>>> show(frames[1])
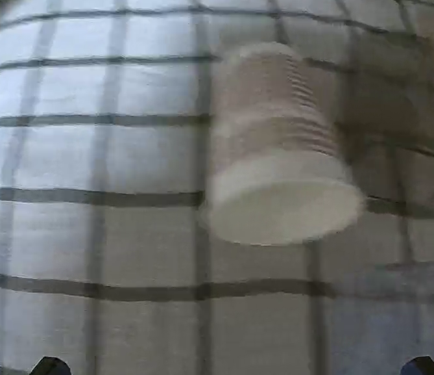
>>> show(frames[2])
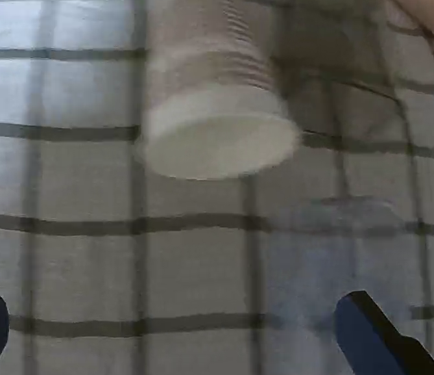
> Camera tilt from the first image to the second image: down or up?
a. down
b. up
a
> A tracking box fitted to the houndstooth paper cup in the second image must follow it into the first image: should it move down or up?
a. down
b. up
a
